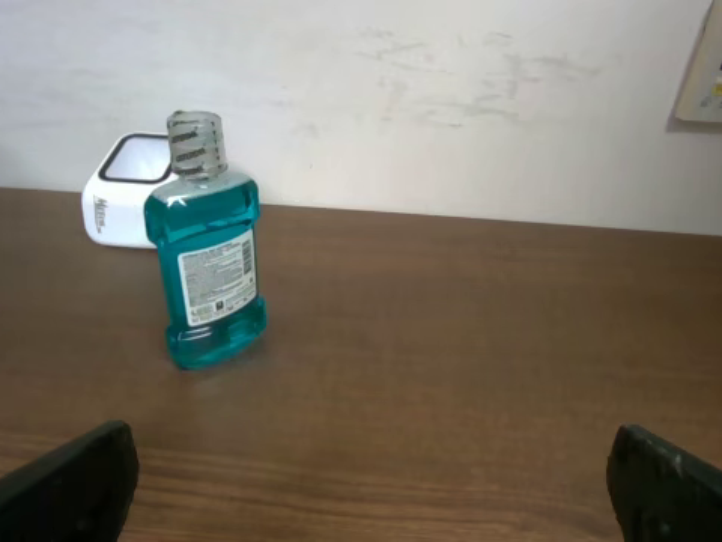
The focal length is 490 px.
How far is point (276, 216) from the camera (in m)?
0.61
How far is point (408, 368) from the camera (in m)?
0.37
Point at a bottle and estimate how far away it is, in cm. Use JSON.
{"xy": [202, 210], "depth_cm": 30.5}
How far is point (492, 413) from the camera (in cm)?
33.5
